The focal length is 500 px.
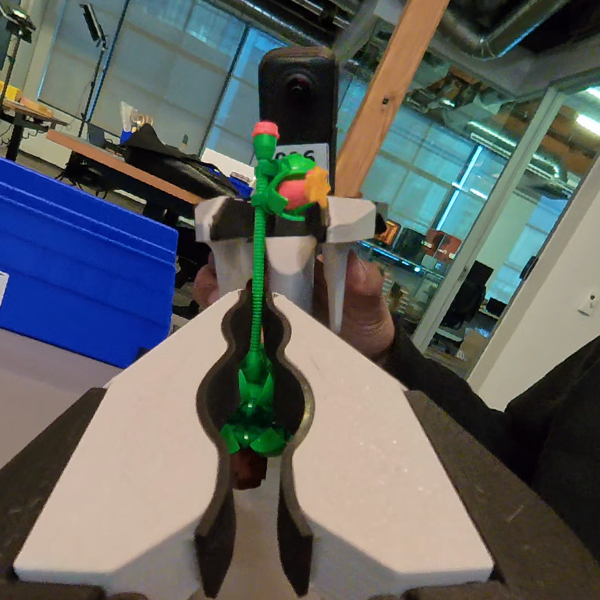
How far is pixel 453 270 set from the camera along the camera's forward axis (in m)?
4.12

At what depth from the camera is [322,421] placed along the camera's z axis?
0.09 metres

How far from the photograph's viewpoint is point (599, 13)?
11.397 ft

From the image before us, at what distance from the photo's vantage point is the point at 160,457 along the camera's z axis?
7.7 centimetres

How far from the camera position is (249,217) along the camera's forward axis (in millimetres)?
209

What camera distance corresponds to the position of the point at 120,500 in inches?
2.72

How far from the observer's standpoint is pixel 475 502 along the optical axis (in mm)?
73
